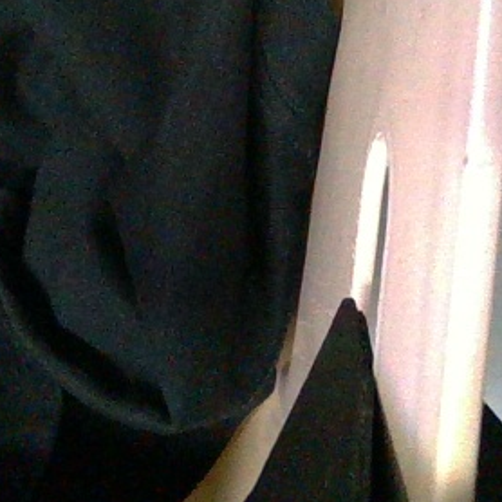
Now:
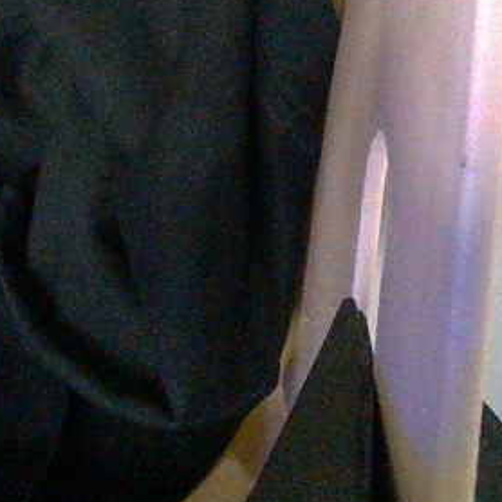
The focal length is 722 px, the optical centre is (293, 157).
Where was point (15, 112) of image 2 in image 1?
[15, 114]
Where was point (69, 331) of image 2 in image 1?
[70, 334]
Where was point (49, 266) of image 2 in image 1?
[50, 269]
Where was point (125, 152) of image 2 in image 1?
[126, 155]
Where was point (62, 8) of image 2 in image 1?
[62, 9]
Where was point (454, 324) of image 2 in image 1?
moved
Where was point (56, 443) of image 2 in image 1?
[57, 446]
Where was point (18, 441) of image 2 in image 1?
[19, 444]
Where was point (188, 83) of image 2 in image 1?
[189, 86]
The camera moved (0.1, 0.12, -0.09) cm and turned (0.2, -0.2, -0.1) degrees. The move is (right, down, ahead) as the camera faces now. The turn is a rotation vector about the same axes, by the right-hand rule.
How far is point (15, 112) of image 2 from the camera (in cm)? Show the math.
Same point in image 1: (15, 114)
Lens distortion: small
With the camera's turn undone = (15, 114) rotated by (-0.2, 0.2, 0.1) degrees = (18, 116)
Disparity in y = 116 - 112 = 4 px, too small to triangulate
Estimated depth ≈ 22.0 cm
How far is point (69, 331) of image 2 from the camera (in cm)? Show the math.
Same point in image 1: (70, 334)
Lens distortion: small
With the camera's turn undone = (70, 334) rotated by (-0.2, 0.2, 0.1) degrees = (72, 336)
Disparity in y = 336 - 331 = 5 px, too small to triangulate
Estimated depth ≈ 20.6 cm
